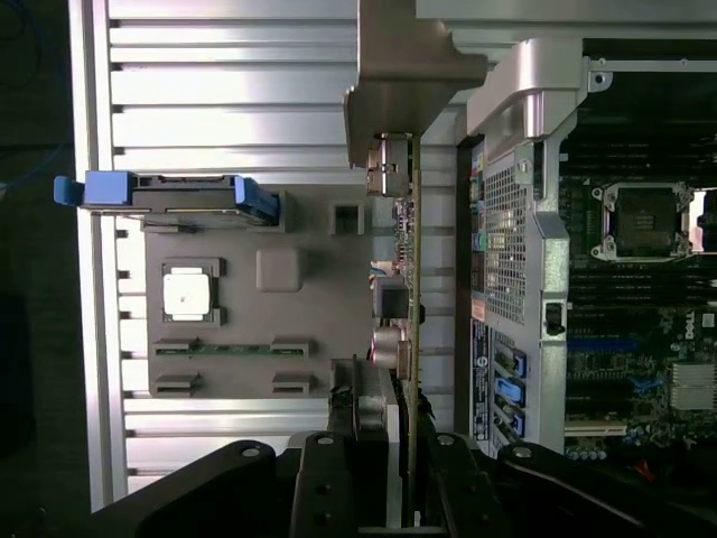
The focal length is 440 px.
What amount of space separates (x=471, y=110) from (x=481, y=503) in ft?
1.110

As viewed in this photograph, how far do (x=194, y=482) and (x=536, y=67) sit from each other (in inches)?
10.90

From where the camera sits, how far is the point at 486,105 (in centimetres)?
31.8

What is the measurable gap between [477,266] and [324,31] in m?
0.265

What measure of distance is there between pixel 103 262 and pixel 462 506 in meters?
0.440

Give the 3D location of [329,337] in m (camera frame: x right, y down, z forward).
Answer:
(-0.027, 0.062, 0.430)

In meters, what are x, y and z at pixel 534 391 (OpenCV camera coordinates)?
(0.112, 0.074, 0.277)

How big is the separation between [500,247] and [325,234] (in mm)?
164

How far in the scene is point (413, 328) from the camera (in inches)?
4.83

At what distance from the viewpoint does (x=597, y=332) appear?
1.377 ft

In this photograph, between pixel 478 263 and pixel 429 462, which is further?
pixel 478 263

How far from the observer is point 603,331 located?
0.420 meters

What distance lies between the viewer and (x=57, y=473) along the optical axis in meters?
1.347

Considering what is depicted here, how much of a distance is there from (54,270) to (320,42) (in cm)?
127.4

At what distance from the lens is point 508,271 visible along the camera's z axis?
32.2 centimetres

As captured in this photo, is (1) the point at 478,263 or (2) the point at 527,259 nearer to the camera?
(2) the point at 527,259

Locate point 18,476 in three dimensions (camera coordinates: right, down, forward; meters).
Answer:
(-1.047, 0.626, 1.348)

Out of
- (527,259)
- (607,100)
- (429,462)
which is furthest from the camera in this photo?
(607,100)

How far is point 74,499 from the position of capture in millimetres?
1352

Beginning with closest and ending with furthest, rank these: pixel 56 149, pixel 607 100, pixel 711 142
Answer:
pixel 607 100, pixel 711 142, pixel 56 149

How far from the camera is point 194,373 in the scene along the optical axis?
0.426m

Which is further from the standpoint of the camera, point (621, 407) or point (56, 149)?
point (56, 149)

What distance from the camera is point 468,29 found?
419 mm
